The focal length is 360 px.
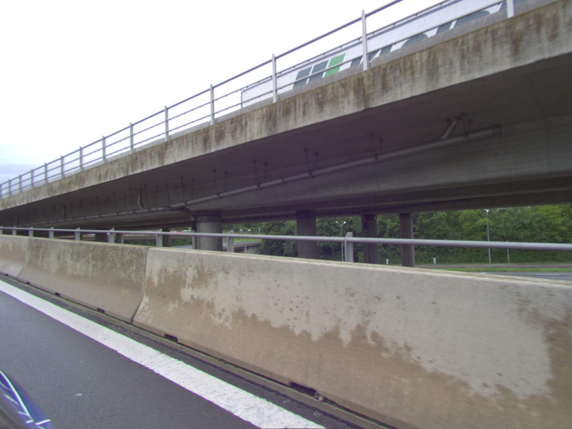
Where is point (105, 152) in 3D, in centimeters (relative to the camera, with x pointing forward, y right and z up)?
(1411, -703, 236)

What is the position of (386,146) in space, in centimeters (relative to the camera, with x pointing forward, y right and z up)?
(927, 265, 174)

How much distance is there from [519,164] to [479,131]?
1.65 m

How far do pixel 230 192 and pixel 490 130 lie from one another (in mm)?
7735

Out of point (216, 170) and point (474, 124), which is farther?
point (216, 170)

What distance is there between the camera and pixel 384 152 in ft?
26.8

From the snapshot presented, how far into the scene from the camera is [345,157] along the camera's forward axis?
10.3 meters

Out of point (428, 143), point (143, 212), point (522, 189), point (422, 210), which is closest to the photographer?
point (428, 143)

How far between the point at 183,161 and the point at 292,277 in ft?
198

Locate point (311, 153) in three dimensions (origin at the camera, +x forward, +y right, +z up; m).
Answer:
(9.95, 0.71, 1.66)

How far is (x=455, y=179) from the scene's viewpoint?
8.59m

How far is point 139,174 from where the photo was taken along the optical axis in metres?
11.7

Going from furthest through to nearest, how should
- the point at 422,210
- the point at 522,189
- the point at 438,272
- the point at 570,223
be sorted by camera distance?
1. the point at 570,223
2. the point at 438,272
3. the point at 422,210
4. the point at 522,189

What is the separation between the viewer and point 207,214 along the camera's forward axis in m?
16.0

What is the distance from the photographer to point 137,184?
14.8 metres

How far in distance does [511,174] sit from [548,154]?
78 centimetres

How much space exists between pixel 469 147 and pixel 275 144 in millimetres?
4629

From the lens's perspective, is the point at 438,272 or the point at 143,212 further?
the point at 438,272

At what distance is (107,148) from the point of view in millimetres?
13871

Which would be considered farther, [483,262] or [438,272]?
[483,262]

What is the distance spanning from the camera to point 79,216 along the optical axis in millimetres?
24134

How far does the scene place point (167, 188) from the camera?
1553 centimetres

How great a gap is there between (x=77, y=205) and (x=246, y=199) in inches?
547
